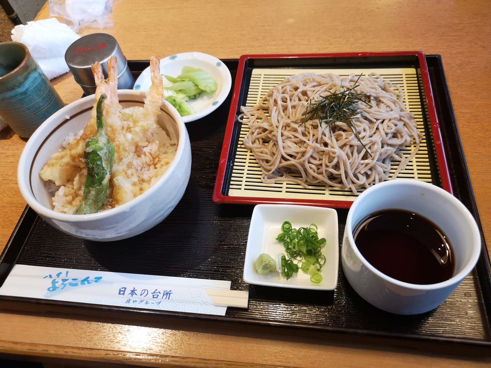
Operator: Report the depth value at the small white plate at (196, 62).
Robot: around 51.5 cm
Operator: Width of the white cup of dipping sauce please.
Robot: around 9.6 cm
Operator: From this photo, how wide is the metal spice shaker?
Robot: around 8.0 cm
